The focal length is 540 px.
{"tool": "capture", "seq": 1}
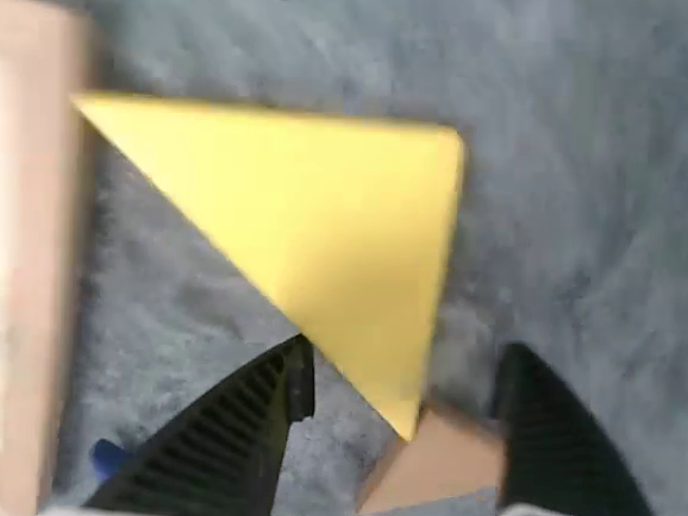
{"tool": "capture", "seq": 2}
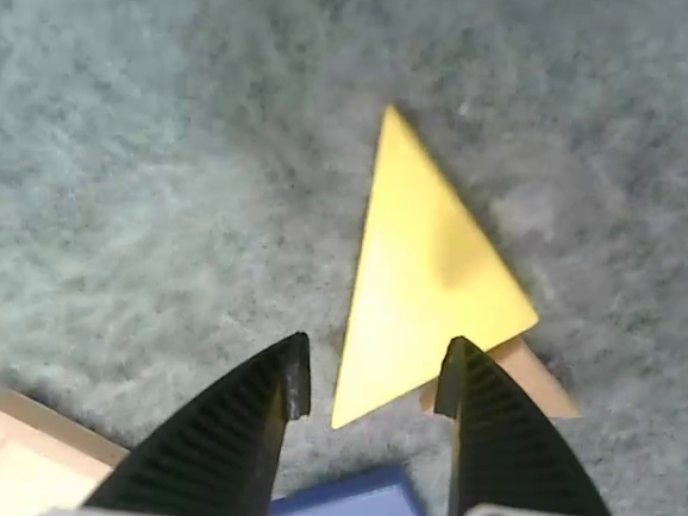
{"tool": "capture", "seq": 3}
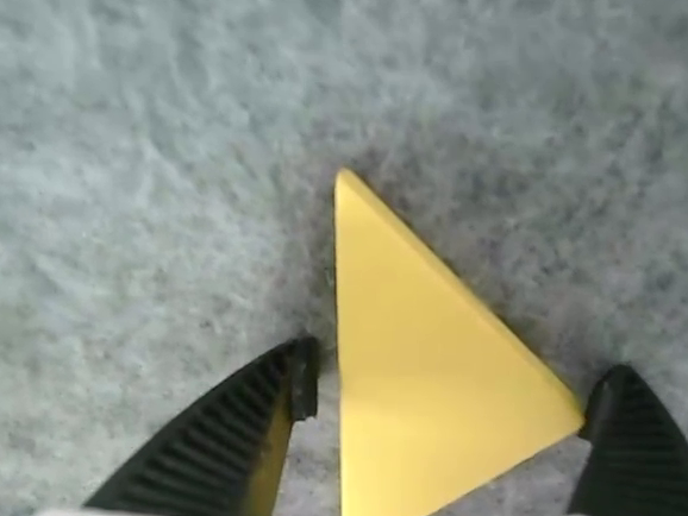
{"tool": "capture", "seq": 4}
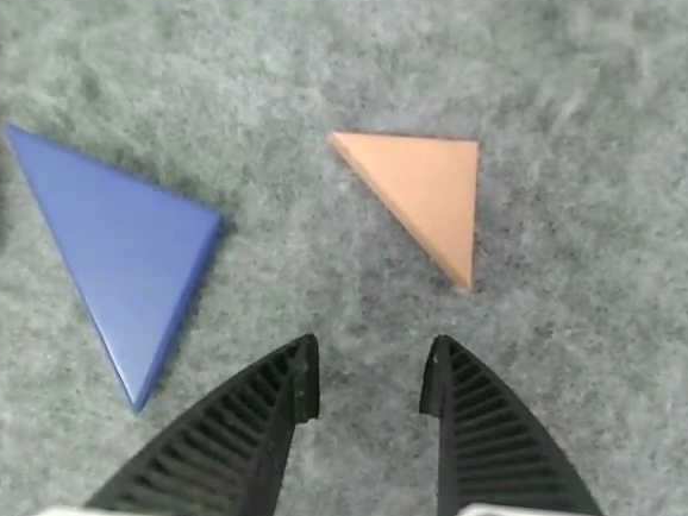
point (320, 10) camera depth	0.13m
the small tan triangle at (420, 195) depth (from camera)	0.12m
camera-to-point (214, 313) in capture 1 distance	0.12m
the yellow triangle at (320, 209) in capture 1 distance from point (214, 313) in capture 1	0.04m
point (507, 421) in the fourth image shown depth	0.10m
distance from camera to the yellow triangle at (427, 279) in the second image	0.14m
